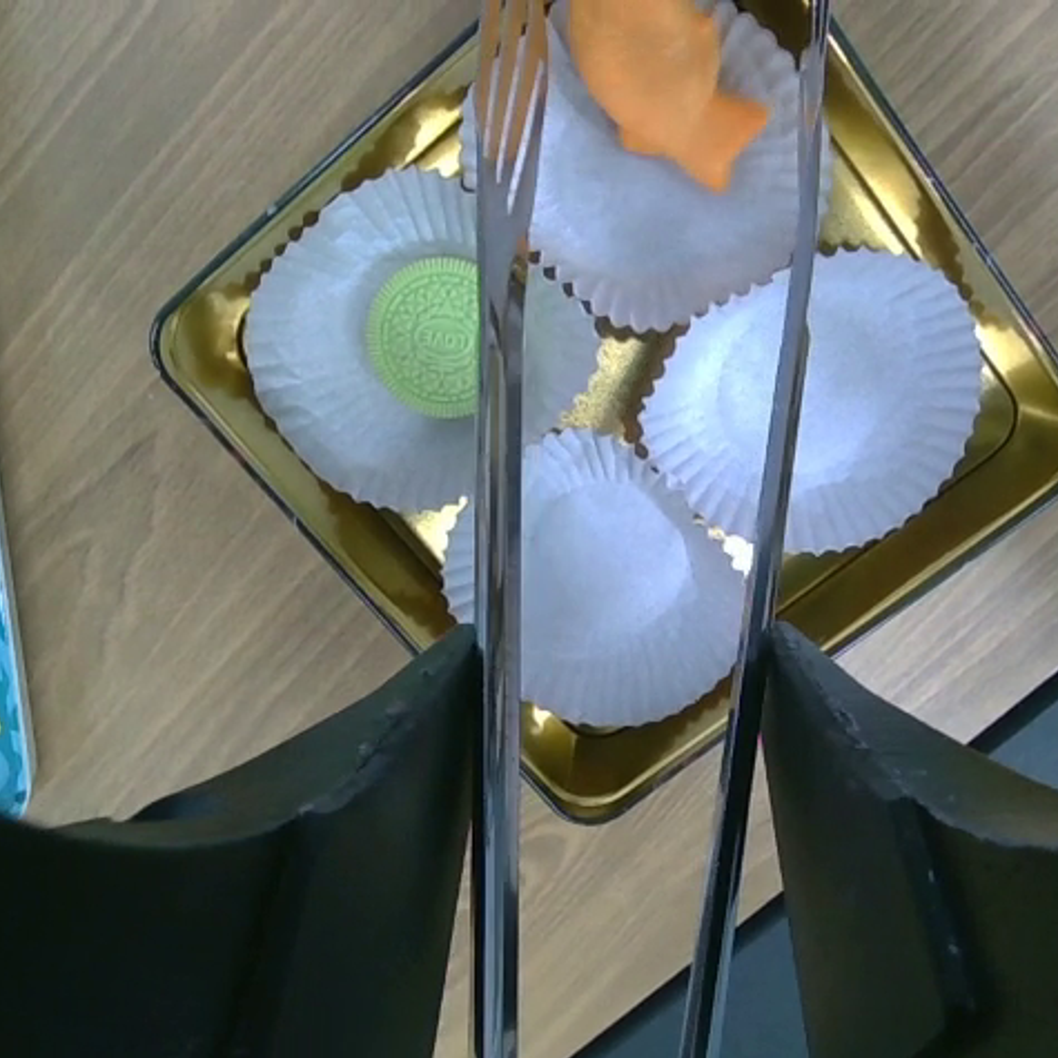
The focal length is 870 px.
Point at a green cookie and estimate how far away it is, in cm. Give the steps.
Location: (428, 337)
Opposite edges: (422, 259), (422, 413)
Apparent size = 413 - 259 = 154 px
Physical size ≈ 4.1 cm
Distance = focal length * physical size / apparent size = 870 * 4.1 / 154 = 23.2 cm
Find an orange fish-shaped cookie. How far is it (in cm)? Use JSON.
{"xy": [669, 79], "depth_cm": 21.0}
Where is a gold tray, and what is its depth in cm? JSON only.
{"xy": [1003, 424], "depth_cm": 24.6}
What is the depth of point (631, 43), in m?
0.204
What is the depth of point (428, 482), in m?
0.239
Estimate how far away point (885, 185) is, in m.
0.230
